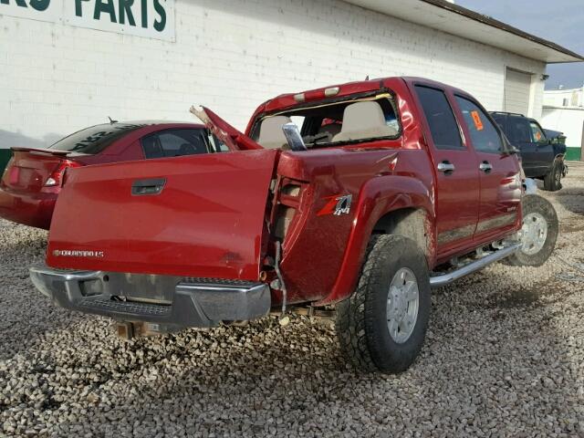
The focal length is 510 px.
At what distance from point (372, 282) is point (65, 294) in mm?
1764

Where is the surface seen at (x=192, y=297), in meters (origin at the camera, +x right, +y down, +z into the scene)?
(-0.49, 0.38, 2.50)

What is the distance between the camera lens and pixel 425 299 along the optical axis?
11.2ft

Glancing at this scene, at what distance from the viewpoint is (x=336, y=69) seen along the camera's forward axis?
14.7 m

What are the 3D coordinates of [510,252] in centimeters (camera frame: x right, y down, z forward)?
(216, 33, 508)

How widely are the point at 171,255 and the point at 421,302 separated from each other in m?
1.67

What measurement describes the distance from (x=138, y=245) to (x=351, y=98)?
2134 millimetres

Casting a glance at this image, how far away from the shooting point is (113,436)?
2.59 meters

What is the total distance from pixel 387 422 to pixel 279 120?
267 centimetres

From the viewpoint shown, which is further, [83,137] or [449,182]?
[83,137]

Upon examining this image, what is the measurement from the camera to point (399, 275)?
3230mm

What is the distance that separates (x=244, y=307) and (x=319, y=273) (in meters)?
0.49

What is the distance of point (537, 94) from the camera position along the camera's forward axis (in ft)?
81.4

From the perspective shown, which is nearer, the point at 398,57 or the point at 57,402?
the point at 57,402

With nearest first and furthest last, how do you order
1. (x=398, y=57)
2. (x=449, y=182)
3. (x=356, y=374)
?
1. (x=356, y=374)
2. (x=449, y=182)
3. (x=398, y=57)

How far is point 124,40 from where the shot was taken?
10352mm

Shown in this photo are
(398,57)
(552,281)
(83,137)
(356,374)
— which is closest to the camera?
(356,374)

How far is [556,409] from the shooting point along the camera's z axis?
2.84 metres

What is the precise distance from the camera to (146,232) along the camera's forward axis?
276cm

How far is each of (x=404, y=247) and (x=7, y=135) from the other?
851cm

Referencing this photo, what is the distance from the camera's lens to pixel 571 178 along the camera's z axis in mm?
20078

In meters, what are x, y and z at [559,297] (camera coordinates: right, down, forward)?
(2.55, 0.75, 4.89)
